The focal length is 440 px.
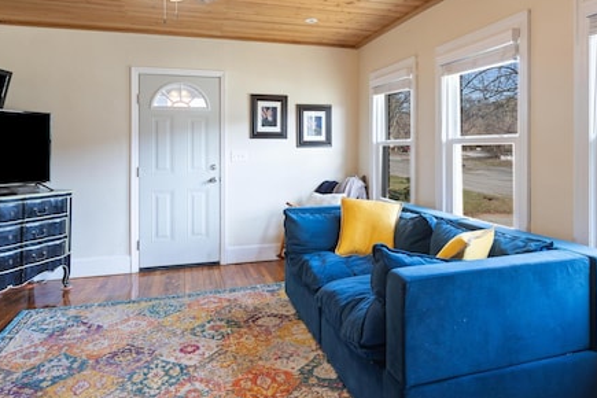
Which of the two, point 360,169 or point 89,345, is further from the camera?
point 360,169

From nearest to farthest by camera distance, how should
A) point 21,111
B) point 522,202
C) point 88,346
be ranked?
point 522,202, point 88,346, point 21,111

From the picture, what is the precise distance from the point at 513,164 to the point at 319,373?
1.72m

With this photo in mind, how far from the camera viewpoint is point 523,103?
243cm

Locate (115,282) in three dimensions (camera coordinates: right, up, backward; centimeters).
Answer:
(-167, -76, -432)

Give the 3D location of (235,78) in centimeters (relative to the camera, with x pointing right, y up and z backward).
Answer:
(-66, 129, -471)

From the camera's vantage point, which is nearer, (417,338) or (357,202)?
(417,338)

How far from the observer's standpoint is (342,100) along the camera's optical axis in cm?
498

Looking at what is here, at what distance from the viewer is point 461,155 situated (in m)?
3.19

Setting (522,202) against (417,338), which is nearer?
(417,338)

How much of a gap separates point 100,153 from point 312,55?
2.40m

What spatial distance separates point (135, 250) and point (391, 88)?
3.01 metres

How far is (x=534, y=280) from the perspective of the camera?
167 cm

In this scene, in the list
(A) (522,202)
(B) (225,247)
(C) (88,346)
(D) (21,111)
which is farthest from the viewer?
(B) (225,247)

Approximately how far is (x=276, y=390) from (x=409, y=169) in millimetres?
2279

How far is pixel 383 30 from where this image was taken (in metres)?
4.20

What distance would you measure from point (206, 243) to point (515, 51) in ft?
11.5

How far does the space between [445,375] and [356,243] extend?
147 centimetres

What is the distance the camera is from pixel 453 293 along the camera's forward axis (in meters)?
1.57

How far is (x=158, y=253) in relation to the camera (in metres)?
4.68

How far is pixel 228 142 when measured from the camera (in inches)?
186

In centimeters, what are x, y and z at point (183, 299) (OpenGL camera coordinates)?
(-91, -81, -371)

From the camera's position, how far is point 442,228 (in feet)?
8.33
